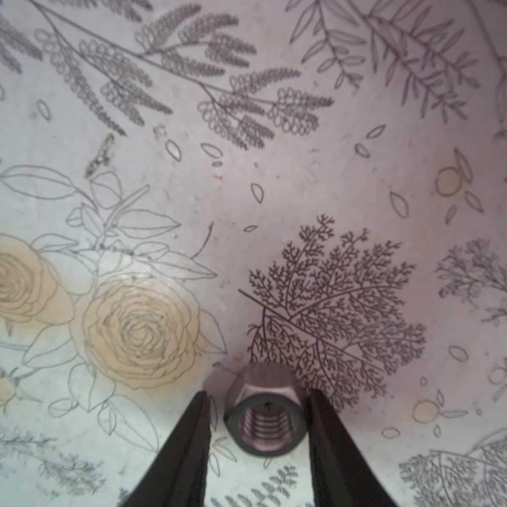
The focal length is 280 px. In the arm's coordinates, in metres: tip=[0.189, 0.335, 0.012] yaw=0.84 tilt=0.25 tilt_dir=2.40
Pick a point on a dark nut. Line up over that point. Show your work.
Dark nut: at (265, 419)
Going straight down, the gripper lands at: (261, 411)
Error right in the image ≈ 0.001 m
Error up in the image ≈ -0.003 m
Image right, in the arm's axes = (cos(yaw), sin(yaw)) = (cos(0.84), sin(0.84)) = (0.667, 0.745)
Image up, in the arm's axes = (-sin(yaw), cos(yaw)) = (-0.745, 0.667)
Move = error right * image right + error up * image up = 0.001 * (0.667, 0.745) + (-0.003) * (-0.745, 0.667) = (0.003, -0.001) m
Target = tip + move = (0.189, 0.335) + (0.003, -0.001) = (0.192, 0.334) m
Distance to move = sqrt(0.003^2 + (-0.001)^2) = 0.003 m
Already lined up (within 0.02 m)? 0.003 < 0.02, so yes
